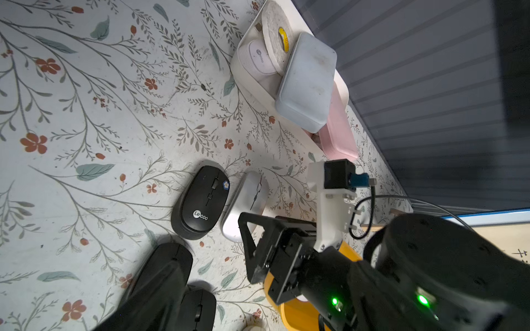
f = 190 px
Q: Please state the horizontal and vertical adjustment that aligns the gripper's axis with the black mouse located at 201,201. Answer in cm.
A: 8.2 centimetres left, then 6.1 centimetres down
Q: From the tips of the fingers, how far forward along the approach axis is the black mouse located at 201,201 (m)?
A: about 0.135 metres
